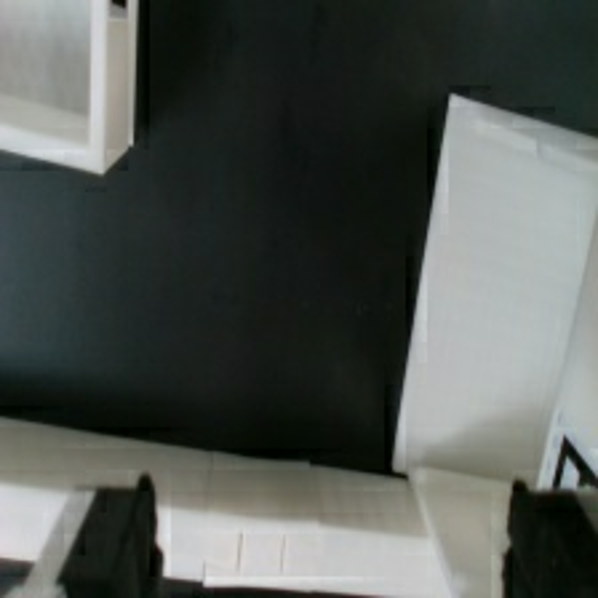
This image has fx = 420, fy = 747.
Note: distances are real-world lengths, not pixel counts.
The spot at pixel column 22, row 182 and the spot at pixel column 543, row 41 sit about 0.237 metres from each other.
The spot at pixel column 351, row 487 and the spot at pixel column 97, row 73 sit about 0.157 metres from each other.
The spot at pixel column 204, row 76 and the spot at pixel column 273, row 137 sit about 0.033 metres from each other.
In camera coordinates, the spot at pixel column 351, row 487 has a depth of 0.220 metres.
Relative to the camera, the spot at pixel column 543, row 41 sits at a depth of 0.200 metres.
